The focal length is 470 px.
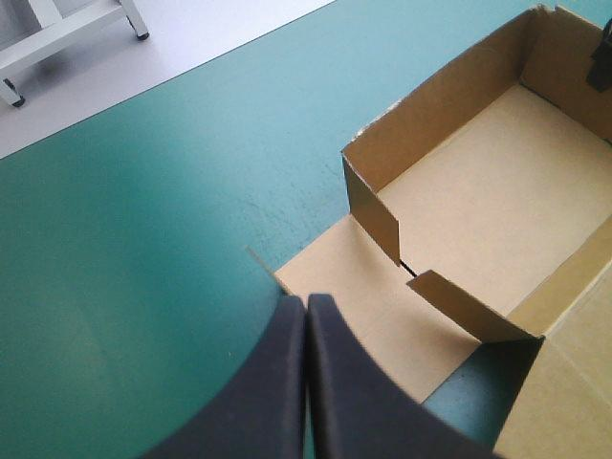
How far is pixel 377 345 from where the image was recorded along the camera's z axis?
0.46m

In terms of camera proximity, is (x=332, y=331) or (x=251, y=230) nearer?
(x=332, y=331)

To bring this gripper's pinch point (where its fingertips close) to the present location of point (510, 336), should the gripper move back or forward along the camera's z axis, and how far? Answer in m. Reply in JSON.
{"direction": "forward", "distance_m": 0.285}

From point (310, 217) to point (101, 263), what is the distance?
0.825 ft

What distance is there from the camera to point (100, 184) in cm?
62.5

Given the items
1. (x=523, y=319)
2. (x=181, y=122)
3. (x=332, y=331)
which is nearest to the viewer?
(x=332, y=331)

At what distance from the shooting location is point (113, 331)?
513mm

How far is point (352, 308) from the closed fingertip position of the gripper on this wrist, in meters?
0.37

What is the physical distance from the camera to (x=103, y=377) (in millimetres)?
489

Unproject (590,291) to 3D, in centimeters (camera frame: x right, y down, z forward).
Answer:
(22.9, 6.8, 37.9)

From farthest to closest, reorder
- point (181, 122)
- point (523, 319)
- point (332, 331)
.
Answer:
point (181, 122) → point (523, 319) → point (332, 331)

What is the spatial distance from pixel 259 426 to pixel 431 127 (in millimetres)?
495

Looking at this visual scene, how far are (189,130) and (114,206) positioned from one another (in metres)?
0.14

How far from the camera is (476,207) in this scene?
0.51 metres

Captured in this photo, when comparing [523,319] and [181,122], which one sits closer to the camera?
[523,319]

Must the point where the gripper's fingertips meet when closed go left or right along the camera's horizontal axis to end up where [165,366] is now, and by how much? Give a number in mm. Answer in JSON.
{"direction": "left", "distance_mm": 140}

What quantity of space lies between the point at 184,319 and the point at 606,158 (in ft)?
1.61

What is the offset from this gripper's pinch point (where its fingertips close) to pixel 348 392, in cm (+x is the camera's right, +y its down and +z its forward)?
(0.6, -0.2, -4.5)

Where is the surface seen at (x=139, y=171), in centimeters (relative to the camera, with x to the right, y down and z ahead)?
(-21.5, -4.5, 62.7)

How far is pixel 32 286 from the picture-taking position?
0.56 m

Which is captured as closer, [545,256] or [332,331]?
[332,331]

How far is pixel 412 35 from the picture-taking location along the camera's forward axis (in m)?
0.68

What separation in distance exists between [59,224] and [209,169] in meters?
0.20

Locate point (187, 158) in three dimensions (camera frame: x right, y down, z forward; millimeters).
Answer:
(-151, -63, 625)

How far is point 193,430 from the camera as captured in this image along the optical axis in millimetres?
65

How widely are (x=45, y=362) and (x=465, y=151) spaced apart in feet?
1.69

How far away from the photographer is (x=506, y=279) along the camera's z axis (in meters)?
0.47
